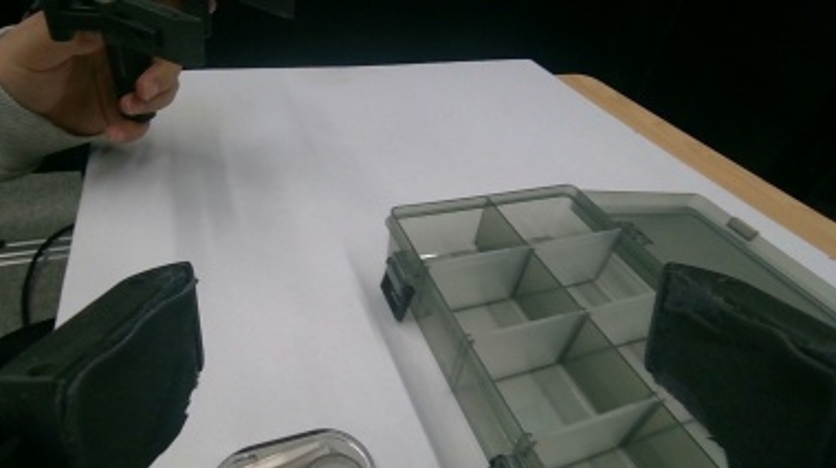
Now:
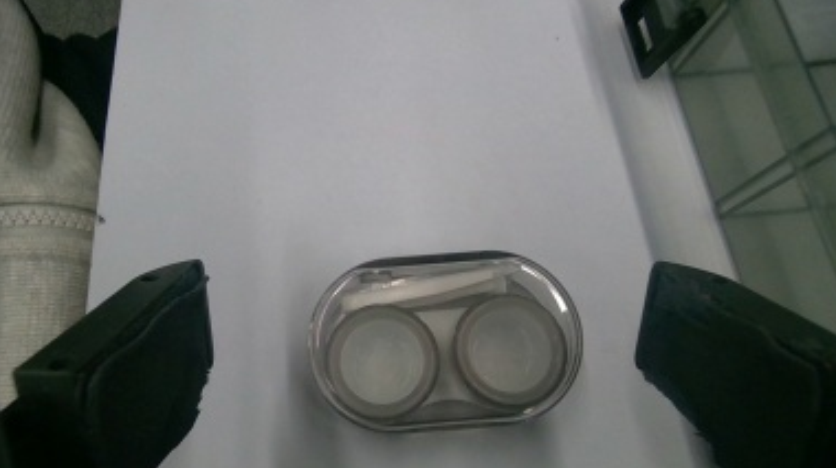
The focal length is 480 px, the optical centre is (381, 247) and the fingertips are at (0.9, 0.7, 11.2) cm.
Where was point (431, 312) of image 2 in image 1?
out of view
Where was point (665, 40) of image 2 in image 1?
[401, 301]
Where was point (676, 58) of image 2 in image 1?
[413, 309]
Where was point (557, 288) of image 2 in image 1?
[359, 446]
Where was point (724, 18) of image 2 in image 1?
[423, 290]
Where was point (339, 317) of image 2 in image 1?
out of view
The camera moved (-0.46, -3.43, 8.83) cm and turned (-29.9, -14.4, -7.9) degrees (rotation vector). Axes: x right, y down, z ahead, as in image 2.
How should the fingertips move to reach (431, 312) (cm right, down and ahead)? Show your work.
Match in image 1: out of view, so can't triangulate
Depth ~ 11.6 cm
Right of the camera = (x - centre x) * depth / focal length = (431 - 381) * 11.6 / 480 = 1.2 cm
Down from the camera = (y - centre y) * depth / focal length = (312 - 247) * 11.6 / 480 = 1.6 cm
From the fingertips = (right, down, depth) - fingertips = (1.2, 1.6, 11.6) - (0.9, 0.7, 11.2) = (0.3, 0.9, 0.4) cm
Is that point where the fingertips would close? yes
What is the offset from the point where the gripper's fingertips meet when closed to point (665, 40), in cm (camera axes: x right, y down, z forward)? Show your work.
Match in image 1: (401, 301)
Lens distortion: small
Without the rotation = (401, 301) rotated by (29.9, 14.4, 7.9) degrees = (546, 46)
Shift in x = 546 - 665 = -119 px
Pixels from centre = 546 - 381 = 165 px
Depth = (focal length * move right - pixels from centre * move ahead) / shift = (480 * (-0.46) - 165 * 8.83) / (-119) = (-220.8 - 1456.95) / (-119) = -1677.75 / (-119) = 14.1 cm
Right of the camera = (x - centre x) * depth / focal length = (665 - 381) * 14.1 / 480 = 8.3 cm
Down from the camera = (y - centre y) * depth / focal length = (40 - 247) * 14.1 / 480 = -6.1 cm
From the fingertips = (right, down, depth) - fingertips = (8.3, -6.1, 14.1) - (0.9, 0.7, 11.2) = (7.4, -6.8, 2.9) cm
Is that point where the fingertips would close? no
